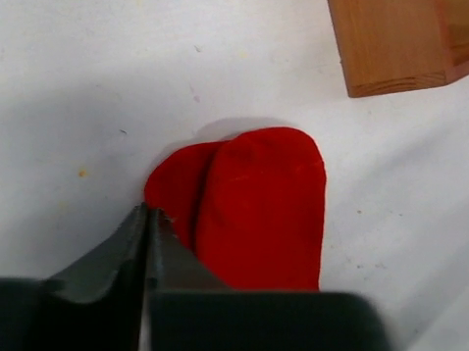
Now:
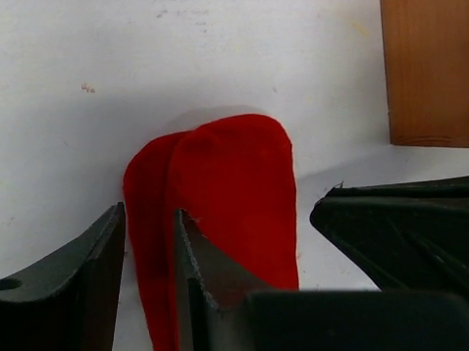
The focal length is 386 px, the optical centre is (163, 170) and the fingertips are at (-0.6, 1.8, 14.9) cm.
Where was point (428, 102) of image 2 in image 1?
[384, 39]
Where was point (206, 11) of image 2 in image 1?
out of view
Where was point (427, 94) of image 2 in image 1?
[381, 30]
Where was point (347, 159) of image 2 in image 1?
[302, 121]
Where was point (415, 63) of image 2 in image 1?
out of view
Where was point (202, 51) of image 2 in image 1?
[93, 11]
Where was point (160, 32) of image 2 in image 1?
out of view
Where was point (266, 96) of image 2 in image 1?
[188, 58]
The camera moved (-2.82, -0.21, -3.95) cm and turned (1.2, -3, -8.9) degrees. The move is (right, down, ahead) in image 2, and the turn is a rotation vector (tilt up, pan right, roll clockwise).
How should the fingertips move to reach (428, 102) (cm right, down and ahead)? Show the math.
Match in image 1: (384, 39)
Lens distortion: small
Corrected for the turn = (384, 39) rotated by (-1.2, 3, 8.9) degrees = (428, 82)
Disparity in y = 82 - 102 = -20 px
Pixels from centre = 82 - 170 = -88 px
Depth = (focal length * move down - pixels from centre * move ahead) / disparity = (386 * (-0.21) - (-88) * (-3.95)) / (-20) = (-81.06 - 347.6) / (-20) = -428.66 / (-20) = 21.4 cm
Right of the camera ≈ 14.9 cm
Down from the camera ≈ -3.8 cm
From the fingertips = (right, down, depth) - fingertips = (14.9, -3.8, 21.4) - (-0.6, 1.8, 14.9) = (15.5, -5.6, 6.5) cm
Between the fingers? no
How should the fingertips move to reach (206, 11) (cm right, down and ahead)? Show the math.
Match in image 1: out of view, so can't triangulate
Estimated depth ≈ 18.3 cm
Right of the camera = (x - centre x) * depth / focal length = (206 - 163) * 18.3 / 386 = 2.0 cm
Down from the camera = (y - centre y) * depth / focal length = (11 - 170) * 18.3 / 386 = -7.5 cm
From the fingertips = (right, down, depth) - fingertips = (2.0, -7.5, 18.3) - (-0.6, 1.8, 14.9) = (2.6, -9.3, 3.4) cm
Between the fingers? no
